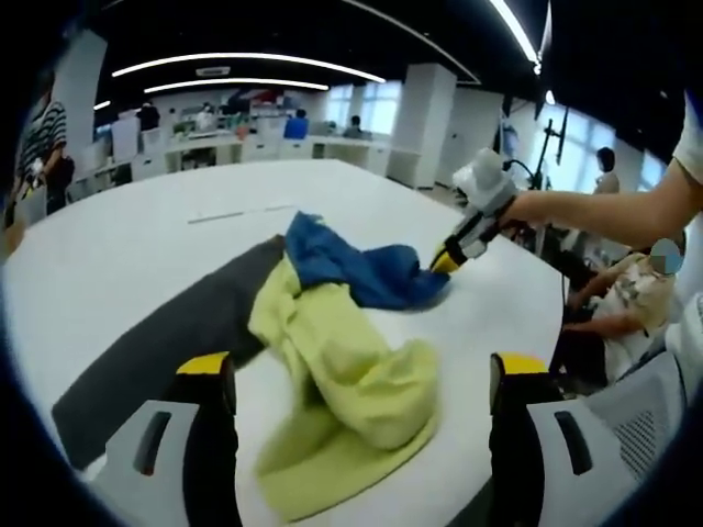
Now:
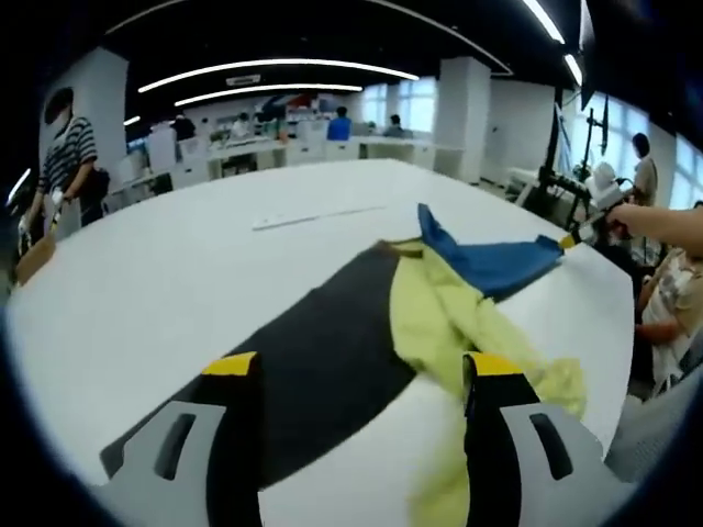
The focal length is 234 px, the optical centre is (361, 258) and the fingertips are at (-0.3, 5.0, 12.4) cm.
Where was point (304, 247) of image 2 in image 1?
[224, 239]
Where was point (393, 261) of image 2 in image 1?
[278, 253]
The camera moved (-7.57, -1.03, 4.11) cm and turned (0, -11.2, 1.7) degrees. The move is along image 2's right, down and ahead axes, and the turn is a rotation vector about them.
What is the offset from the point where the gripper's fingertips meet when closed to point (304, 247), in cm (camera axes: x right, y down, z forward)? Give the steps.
In image 1: (224, 239)
Lens distortion: too large to triangulate
Estimated depth ≈ 34.3 cm
Right of the camera ≈ -8.5 cm
Down from the camera ≈ -1.7 cm
From the fingertips = (right, down, depth) - fingertips = (-8.5, -1.7, 34.3) - (-0.3, 5.0, 12.4) = (-8.2, -6.7, 21.9) cm
Would the fingertips close on that exact spot? no
